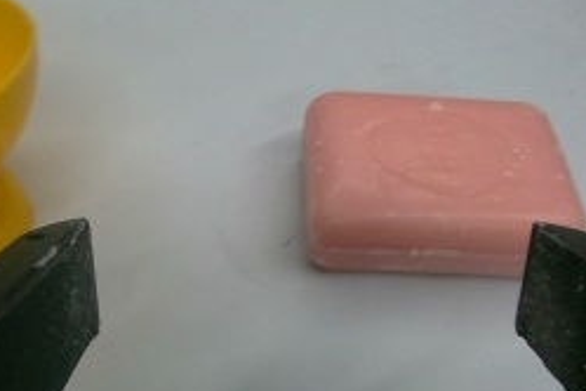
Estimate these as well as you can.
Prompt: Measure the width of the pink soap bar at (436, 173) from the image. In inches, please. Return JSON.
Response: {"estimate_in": 2.1}

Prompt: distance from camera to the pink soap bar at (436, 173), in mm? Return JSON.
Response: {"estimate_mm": 141}

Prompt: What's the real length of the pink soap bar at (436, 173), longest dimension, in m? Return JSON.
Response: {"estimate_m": 0.075}

